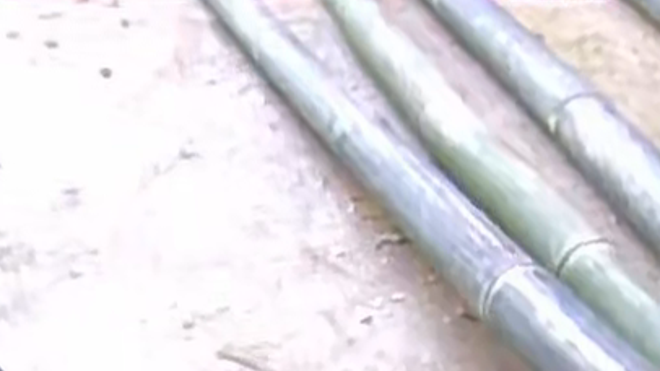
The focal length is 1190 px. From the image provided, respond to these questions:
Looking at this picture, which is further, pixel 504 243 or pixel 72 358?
pixel 72 358

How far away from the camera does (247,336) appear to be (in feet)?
3.458

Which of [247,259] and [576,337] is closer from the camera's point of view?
[576,337]

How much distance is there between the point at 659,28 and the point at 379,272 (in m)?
0.653

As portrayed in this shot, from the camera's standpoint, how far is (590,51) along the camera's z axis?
1.564 metres

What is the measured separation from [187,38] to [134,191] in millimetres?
444

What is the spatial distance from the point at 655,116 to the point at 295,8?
2.152ft

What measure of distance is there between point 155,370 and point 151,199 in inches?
13.69

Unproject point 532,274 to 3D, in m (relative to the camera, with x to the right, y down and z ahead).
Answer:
(0.154, 0.067, 0.898)

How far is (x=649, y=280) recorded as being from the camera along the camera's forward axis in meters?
1.043

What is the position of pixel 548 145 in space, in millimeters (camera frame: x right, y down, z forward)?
(238, -43, 1287)

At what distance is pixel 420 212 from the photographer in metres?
1.072

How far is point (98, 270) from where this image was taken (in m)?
1.204

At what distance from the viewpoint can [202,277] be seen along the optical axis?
1.170 meters

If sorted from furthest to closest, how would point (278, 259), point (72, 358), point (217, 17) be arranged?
1. point (217, 17)
2. point (278, 259)
3. point (72, 358)

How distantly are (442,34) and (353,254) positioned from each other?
54.0cm

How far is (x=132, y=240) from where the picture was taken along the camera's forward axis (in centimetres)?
129.0

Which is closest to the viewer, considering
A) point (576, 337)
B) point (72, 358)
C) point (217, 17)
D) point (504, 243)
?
point (576, 337)

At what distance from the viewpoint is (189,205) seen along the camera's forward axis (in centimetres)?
131.1

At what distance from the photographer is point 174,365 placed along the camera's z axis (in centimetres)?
103.3

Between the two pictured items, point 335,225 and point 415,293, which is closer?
point 415,293

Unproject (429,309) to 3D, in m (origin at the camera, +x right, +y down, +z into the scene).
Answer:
(0.090, 0.112, 1.065)

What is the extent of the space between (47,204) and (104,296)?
257mm
